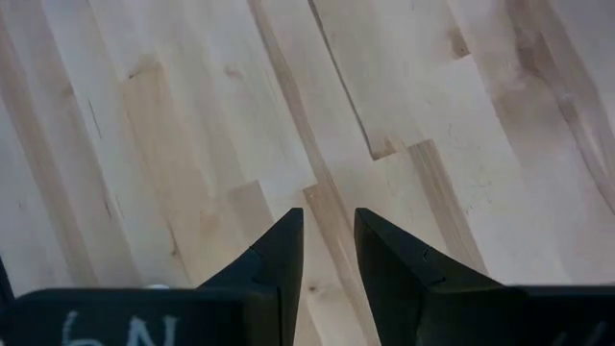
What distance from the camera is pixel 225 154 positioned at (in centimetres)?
25.2

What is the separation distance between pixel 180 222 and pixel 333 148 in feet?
0.47

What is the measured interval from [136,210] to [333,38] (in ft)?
0.71

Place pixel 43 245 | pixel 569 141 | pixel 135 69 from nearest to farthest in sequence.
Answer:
pixel 569 141 → pixel 135 69 → pixel 43 245

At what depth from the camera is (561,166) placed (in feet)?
0.67

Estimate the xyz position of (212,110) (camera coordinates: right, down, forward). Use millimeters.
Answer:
(-75, -50, 253)

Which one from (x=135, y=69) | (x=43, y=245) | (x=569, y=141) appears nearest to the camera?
(x=569, y=141)

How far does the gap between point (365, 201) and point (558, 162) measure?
0.13 m

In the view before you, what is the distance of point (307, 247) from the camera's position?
0.24 meters

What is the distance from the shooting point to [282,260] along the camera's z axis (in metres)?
0.07

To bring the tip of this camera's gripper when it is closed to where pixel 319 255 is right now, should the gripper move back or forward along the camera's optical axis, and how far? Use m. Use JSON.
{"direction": "forward", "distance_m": 0.129}

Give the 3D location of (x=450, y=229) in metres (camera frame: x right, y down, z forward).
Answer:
(0.101, 0.040, 0.219)

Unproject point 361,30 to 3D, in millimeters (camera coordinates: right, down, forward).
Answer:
(41, -103, 227)

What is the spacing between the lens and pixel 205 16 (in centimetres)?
25.2

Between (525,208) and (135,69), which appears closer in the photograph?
(525,208)

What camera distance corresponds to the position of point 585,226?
20.2 cm

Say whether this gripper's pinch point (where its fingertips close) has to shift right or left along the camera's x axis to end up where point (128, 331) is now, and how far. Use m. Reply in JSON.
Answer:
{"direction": "left", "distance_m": 0.031}

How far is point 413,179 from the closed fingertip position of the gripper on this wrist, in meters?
0.13

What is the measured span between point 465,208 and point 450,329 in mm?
184

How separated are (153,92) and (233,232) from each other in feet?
0.45

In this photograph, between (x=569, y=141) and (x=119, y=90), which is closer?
(x=569, y=141)

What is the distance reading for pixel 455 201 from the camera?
0.22 metres

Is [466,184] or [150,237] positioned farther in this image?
[150,237]

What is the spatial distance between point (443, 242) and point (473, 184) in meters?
0.05

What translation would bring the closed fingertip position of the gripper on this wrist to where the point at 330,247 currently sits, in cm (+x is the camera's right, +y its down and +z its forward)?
(0.8, 3.8, 12.8)

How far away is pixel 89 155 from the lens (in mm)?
278

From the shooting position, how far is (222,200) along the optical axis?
0.25 meters
